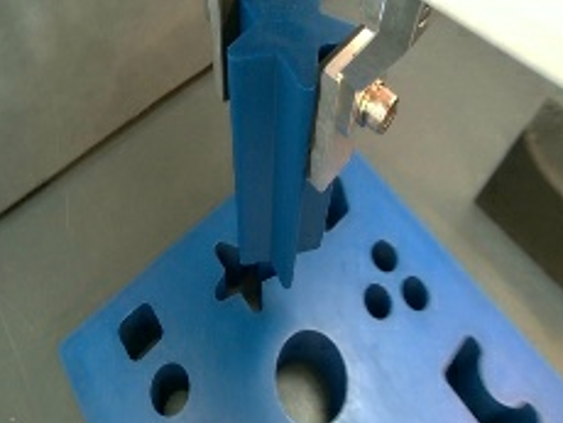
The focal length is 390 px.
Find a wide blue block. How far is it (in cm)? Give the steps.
Location: (436, 394)
Endpoints: (77, 332), (515, 332)
Span in pixels = 515 - 77 = 438 px
Physical span ≈ 27.2 cm
Depth = focal length * physical span / span in pixels = 390 * 27.2 / 438 = 24.2 cm
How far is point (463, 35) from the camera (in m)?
0.444
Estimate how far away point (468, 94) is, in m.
0.402
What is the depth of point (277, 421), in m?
0.214
